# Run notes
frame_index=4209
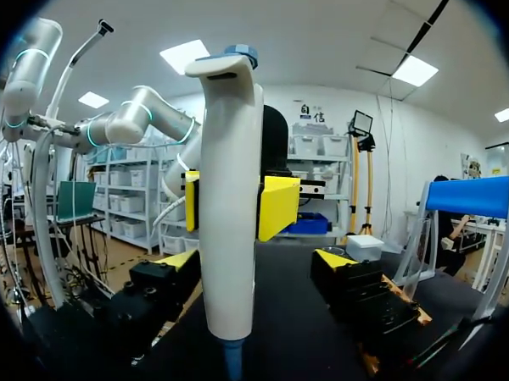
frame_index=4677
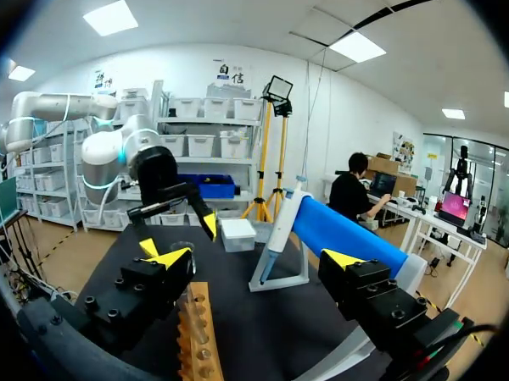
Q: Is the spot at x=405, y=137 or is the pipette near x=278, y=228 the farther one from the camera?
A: the spot at x=405, y=137
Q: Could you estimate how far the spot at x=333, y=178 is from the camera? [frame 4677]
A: around 2.21 m
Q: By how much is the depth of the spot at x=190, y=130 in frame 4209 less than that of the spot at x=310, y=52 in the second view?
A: 1.36 m
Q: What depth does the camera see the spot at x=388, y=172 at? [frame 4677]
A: around 2.80 m
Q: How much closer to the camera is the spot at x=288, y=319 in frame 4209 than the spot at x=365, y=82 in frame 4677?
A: 2.19 m
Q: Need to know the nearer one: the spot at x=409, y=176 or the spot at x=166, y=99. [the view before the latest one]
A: the spot at x=409, y=176
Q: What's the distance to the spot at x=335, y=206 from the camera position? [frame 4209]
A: around 2.28 m
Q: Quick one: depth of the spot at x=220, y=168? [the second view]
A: around 2.38 m
